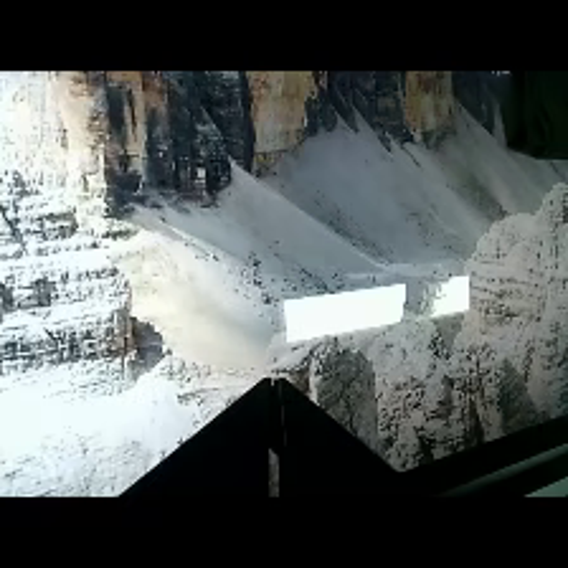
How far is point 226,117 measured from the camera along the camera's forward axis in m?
0.497

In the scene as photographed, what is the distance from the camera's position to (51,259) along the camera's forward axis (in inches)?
17.23

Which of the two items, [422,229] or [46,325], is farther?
[422,229]

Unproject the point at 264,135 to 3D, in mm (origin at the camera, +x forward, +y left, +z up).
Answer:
(518, 0, 134)

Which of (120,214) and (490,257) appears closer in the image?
(120,214)

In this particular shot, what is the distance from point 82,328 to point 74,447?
0.092m

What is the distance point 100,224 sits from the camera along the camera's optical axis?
454mm

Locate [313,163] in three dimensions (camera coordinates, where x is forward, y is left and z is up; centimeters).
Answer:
(54.6, -4.4, 11.6)

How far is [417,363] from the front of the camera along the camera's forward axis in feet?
2.077

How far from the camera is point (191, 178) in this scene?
1.600ft

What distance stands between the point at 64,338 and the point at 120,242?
83 mm

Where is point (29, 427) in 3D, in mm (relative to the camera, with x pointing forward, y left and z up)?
(443, 171, -98)

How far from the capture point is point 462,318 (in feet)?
2.169

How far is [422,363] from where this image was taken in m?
0.637

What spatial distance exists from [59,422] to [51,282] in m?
0.105

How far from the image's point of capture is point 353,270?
58.1 cm

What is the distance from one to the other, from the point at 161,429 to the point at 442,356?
319 millimetres

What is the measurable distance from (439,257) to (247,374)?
0.249 metres

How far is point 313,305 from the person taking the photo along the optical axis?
1.836ft

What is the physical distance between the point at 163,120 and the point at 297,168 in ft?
0.424

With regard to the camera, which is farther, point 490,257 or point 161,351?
point 490,257
